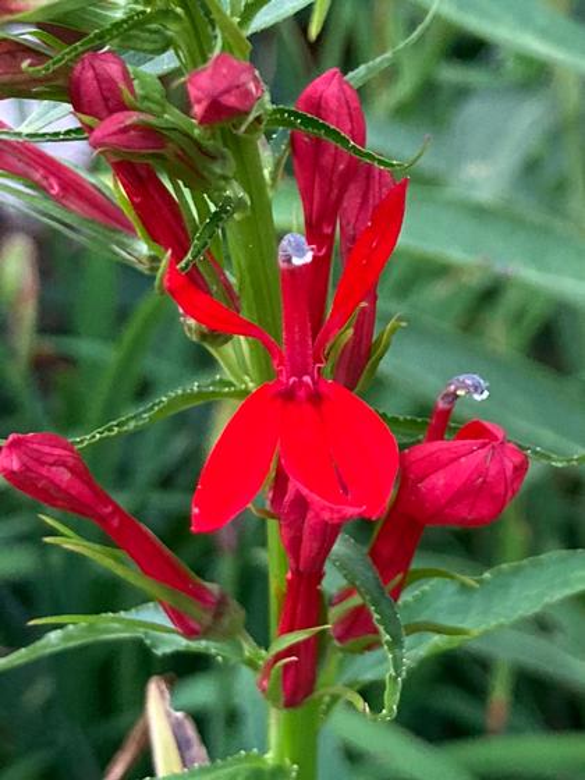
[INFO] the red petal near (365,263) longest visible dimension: 0.8 inches
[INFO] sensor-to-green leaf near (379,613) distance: 7.3 inches
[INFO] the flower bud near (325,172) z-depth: 7.7 inches
